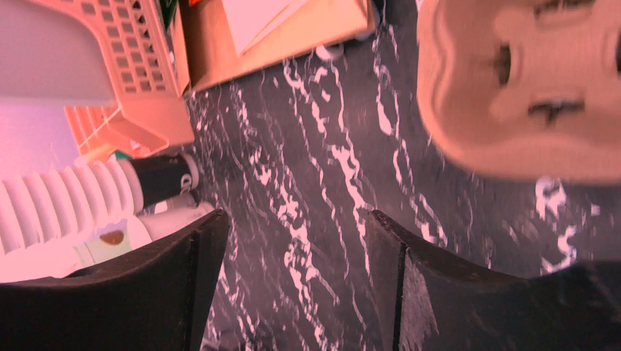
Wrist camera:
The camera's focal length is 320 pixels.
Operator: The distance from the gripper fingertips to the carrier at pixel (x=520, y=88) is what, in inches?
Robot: 5.2 inches.
